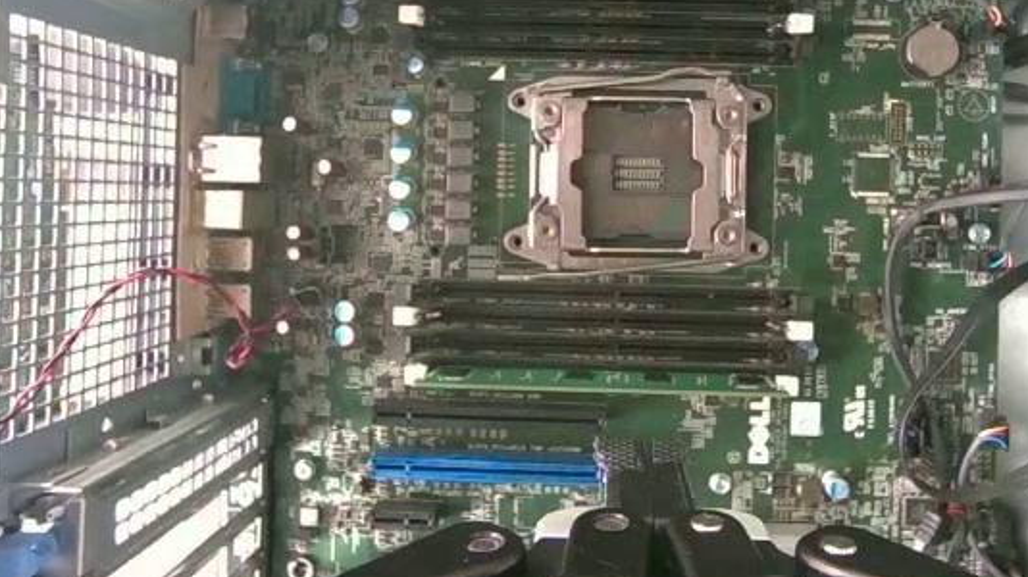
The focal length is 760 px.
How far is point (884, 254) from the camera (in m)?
0.300
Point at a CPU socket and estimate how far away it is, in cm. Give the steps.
Pixel: (636, 154)
Edges: (530, 170), (745, 170)
Apparent size = 745 - 530 = 215 px
Actual size: about 8.5 cm
Distance from the camera = focal length * actual size / apparent size = 760 * 8.5 / 215 = 30.0 cm
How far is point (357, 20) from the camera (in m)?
0.301
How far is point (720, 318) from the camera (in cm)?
29.7
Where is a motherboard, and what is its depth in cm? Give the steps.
Pixel: (590, 189)
Edges: (254, 269), (882, 254)
Apparent size = sqrt((882 - 254)^2 + (269 - 254)^2) = 628 px
Actual size: about 24.9 cm
Distance from the camera = focal length * actual size / apparent size = 760 * 24.9 / 628 = 30.1 cm
